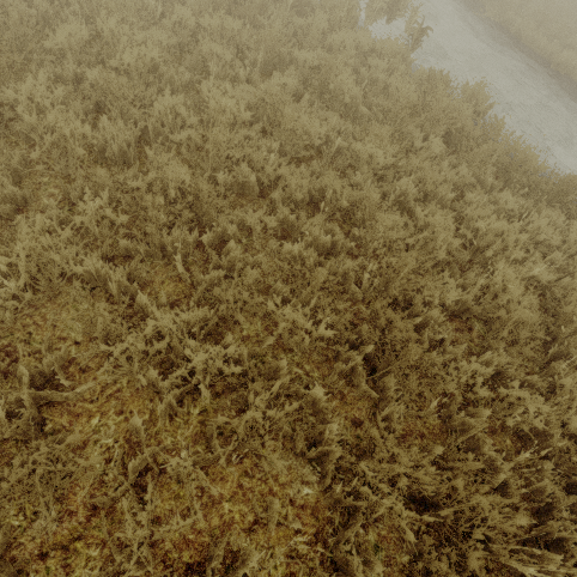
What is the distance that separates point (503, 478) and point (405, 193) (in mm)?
3254

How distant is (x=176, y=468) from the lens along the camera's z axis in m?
2.74

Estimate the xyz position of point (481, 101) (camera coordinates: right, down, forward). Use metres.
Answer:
(3.43, -3.33, 6.25)

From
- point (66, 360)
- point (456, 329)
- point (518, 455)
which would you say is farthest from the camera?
point (456, 329)

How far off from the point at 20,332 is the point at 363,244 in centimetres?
335

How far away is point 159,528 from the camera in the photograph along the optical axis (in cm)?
237

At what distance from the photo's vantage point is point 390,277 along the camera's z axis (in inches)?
155

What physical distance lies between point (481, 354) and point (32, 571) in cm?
396

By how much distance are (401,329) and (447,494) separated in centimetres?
139

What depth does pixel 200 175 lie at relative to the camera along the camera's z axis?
4.31m

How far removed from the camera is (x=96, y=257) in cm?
339

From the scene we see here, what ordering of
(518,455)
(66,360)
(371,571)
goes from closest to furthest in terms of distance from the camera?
(371,571) < (66,360) < (518,455)

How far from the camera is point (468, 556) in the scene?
8.90 ft

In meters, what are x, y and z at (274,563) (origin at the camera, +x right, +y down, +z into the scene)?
(-0.07, 1.68, 2.56)

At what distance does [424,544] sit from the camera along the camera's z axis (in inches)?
110

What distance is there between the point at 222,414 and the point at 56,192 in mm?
2738

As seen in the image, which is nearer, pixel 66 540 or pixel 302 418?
pixel 66 540

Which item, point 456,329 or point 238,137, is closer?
point 456,329

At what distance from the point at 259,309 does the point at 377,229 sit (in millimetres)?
1843

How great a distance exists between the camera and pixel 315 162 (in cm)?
477

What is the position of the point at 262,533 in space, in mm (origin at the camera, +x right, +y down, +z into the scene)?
(-163, 1693, 2878)

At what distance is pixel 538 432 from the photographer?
356 cm

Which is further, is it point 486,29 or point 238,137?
point 486,29
